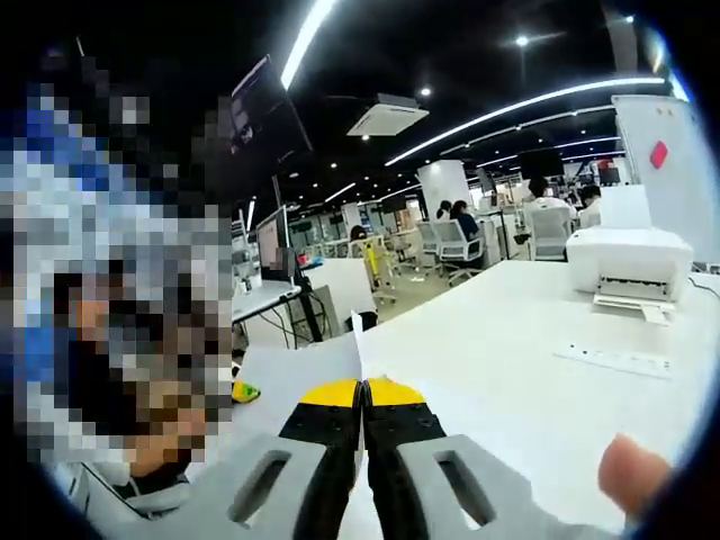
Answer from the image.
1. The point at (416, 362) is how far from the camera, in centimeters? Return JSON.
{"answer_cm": 42.7}
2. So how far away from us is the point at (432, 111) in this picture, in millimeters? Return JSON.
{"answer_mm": 3124}
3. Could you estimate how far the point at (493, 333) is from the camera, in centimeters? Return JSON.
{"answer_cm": 43.9}
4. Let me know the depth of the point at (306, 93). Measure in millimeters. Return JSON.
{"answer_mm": 2187}
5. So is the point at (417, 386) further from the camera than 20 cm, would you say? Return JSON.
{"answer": true}
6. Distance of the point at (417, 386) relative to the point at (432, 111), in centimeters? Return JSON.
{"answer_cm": 411.9}
